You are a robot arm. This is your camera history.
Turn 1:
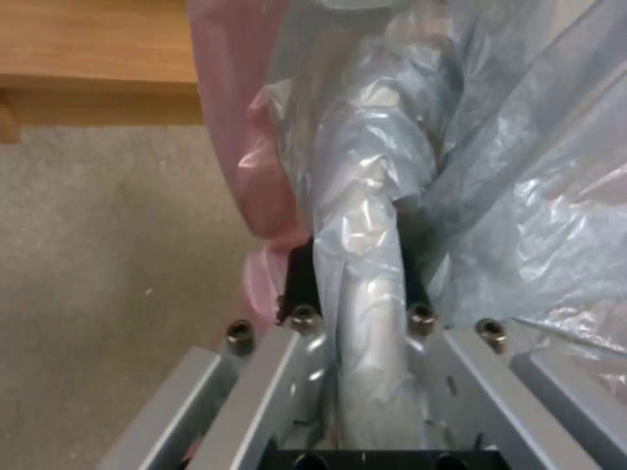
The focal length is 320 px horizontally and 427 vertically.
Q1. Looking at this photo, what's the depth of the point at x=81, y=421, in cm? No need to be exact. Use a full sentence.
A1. Looking through the camera, the point at x=81, y=421 is about 26 centimetres away.

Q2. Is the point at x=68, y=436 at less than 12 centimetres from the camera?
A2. no

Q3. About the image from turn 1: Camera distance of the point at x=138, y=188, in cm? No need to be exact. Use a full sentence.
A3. The point at x=138, y=188 sits 32 centimetres from the camera.

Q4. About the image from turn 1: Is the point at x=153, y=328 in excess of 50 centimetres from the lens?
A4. no

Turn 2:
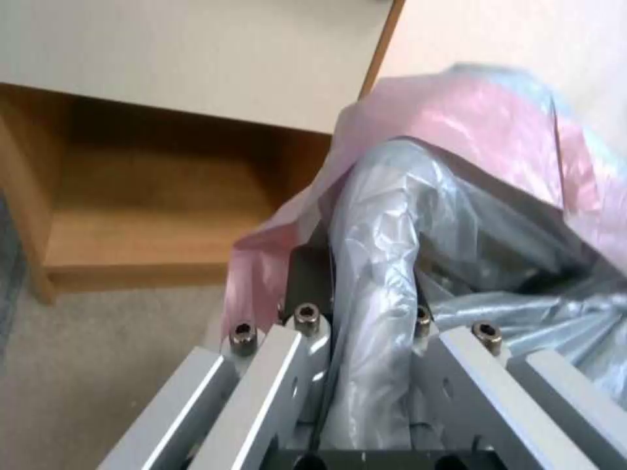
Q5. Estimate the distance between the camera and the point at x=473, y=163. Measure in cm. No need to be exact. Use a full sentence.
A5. The point at x=473, y=163 has a depth from the camera of 12 centimetres.

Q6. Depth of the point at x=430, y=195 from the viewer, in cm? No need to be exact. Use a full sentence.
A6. The distance between the lens and the point at x=430, y=195 is 12 centimetres.

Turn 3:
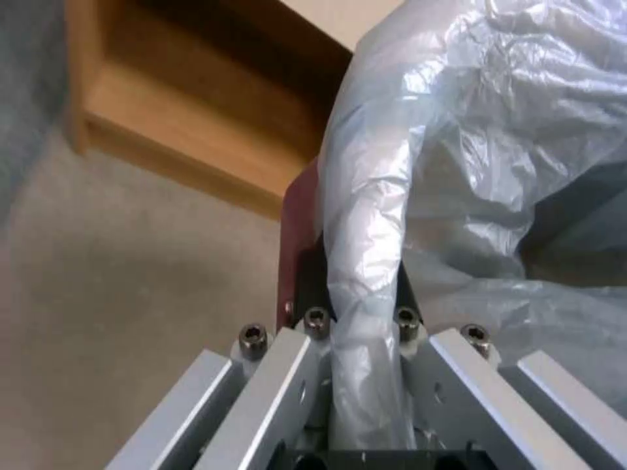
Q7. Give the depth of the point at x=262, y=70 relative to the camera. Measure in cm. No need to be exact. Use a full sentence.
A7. The estimated depth of the point at x=262, y=70 from the camera is 60 centimetres.

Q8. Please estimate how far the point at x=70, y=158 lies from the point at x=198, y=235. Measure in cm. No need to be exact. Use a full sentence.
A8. The real-world distance between the point at x=70, y=158 and the point at x=198, y=235 is approximately 18 centimetres.

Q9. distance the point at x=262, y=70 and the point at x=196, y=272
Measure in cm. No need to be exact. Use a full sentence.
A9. In the real scene, the point at x=262, y=70 and the point at x=196, y=272 are separated by 32 centimetres, point to point.

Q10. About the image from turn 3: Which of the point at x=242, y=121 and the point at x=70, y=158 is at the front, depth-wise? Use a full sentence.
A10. Between the point at x=242, y=121 and the point at x=70, y=158, the one closer to the camera is the point at x=70, y=158.

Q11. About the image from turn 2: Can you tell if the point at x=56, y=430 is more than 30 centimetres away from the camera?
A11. yes

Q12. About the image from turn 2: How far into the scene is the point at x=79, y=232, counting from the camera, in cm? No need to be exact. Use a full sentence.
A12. From where the picture was taken, the point at x=79, y=232 is about 47 centimetres away.

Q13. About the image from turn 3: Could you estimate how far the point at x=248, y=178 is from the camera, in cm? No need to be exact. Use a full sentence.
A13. The point at x=248, y=178 sits 49 centimetres from the camera.

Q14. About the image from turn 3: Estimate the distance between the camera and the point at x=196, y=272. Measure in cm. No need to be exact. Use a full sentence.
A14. The distance between the lens and the point at x=196, y=272 is 45 centimetres.

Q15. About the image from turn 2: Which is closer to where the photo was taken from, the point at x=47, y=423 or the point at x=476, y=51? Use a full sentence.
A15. Between the point at x=47, y=423 and the point at x=476, y=51, the one closer to the camera is the point at x=47, y=423.

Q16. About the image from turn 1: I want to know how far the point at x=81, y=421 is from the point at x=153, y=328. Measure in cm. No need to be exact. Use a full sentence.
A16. The distance of the point at x=81, y=421 from the point at x=153, y=328 is about 7 centimetres.

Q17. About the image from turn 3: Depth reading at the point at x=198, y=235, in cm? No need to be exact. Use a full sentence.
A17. The point at x=198, y=235 is at a depth of 48 centimetres.

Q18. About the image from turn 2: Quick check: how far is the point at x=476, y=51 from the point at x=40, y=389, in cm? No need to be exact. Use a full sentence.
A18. The point at x=476, y=51 and the point at x=40, y=389 are 104 centimetres apart.

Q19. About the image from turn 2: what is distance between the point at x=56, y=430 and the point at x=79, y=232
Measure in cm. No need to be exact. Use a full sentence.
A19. From the point at x=56, y=430 to the point at x=79, y=232 it is 20 centimetres.

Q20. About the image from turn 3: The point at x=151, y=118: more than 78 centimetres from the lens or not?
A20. no

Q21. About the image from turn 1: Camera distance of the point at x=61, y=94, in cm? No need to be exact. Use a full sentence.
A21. The distance between the camera and the point at x=61, y=94 comes out to 30 centimetres.

